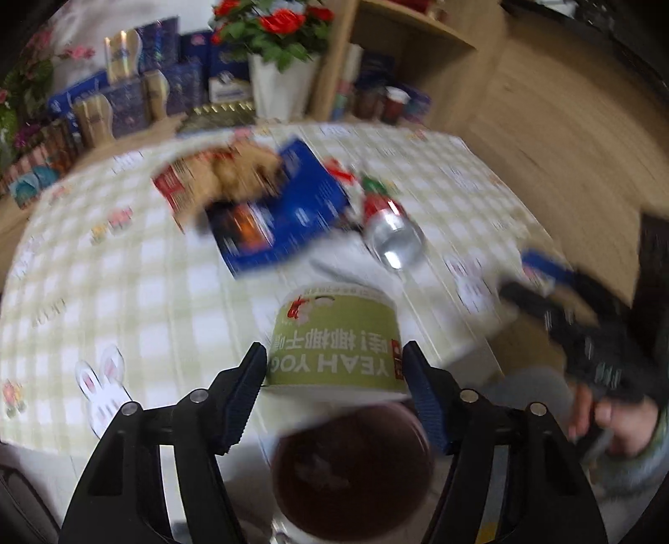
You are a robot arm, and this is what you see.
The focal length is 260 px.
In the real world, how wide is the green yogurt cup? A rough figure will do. Roughly 0.06 meters
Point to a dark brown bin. (351, 469)
